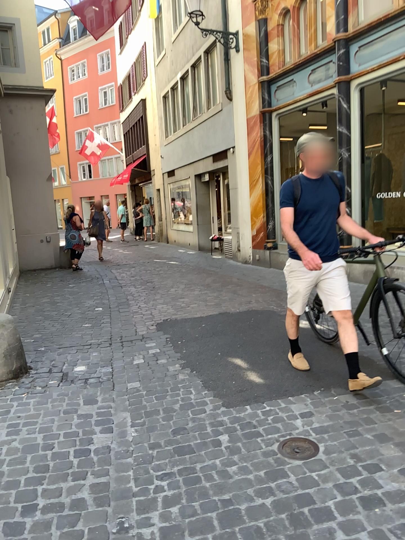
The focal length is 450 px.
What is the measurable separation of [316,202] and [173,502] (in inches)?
79.7

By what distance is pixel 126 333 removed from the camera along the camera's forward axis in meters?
4.70

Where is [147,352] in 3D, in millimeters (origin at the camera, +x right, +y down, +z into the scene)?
(-499, 752, 4027)

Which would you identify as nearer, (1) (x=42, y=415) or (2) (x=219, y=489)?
(2) (x=219, y=489)

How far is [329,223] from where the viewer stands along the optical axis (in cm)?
311

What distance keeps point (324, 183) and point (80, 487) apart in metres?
2.34

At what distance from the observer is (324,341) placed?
3910 mm

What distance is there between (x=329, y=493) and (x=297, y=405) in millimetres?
838

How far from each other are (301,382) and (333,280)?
0.73 m

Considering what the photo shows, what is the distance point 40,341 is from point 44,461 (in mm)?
2275

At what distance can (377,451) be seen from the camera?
2.23 metres

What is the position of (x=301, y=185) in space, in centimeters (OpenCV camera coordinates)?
(66, -56, 301)

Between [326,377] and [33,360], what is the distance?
7.99 ft

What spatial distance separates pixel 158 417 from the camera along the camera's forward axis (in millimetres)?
2752

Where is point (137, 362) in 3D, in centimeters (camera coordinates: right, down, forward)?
(-55, 79, 376)

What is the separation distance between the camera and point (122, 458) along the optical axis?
92.7 inches

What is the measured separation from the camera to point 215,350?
3.94m

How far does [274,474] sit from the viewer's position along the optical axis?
2.12 meters

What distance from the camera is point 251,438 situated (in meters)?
2.44
